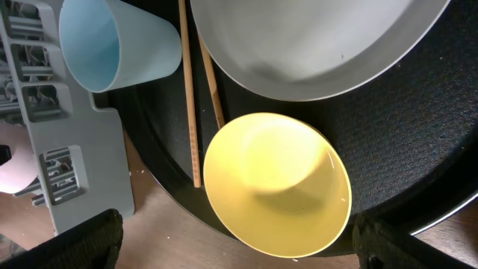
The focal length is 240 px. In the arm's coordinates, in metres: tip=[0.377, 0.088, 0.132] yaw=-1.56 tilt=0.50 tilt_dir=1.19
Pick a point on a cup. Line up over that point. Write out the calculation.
Cup: at (120, 43)
Spot straight below the gripper: (306, 141)
Error right in the picture ≈ -0.119 m
Error up in the picture ≈ 0.077 m
Picture right, in the arm's axes = (cos(yaw), sin(yaw)) = (cos(-1.56), sin(-1.56)) = (0.011, -1.000)
Picture up, in the arm's axes = (-sin(yaw), cos(yaw)) = (1.000, 0.011)
Move = error right × picture right + error up × picture up = -0.119 × (0.011, -1.000) + 0.077 × (1.000, 0.011) = (0.076, 0.120) m
Target = tip + move = (0.377, 0.088) + (0.076, 0.120) = (0.453, 0.208) m
Distance to move = √(0.076² + 0.120²) = 0.142 m
Lined up before the move (within 0.02 m)? 0.142 ≥ 0.02, so no
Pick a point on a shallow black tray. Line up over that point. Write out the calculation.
Shallow black tray: at (399, 125)
Spot straight below the gripper: (306, 141)
Error right in the picture ≈ 0.065 m
Error up in the picture ≈ 0.020 m
Picture right, in the arm's axes = (cos(yaw), sin(yaw)) = (cos(-1.56), sin(-1.56)) = (0.011, -1.000)
Picture up, in the arm's axes = (-sin(yaw), cos(yaw)) = (1.000, 0.011)
Move = error right × picture right + error up × picture up = 0.065 × (0.011, -1.000) + 0.020 × (1.000, 0.011) = (0.021, -0.065) m
Target = tip + move = (0.377, 0.088) + (0.021, -0.065) = (0.398, 0.023) m
Distance to move = √(0.021² + (-0.065)²) = 0.068 m
Lined up before the move (within 0.02 m)? 0.068 ≥ 0.02, so no
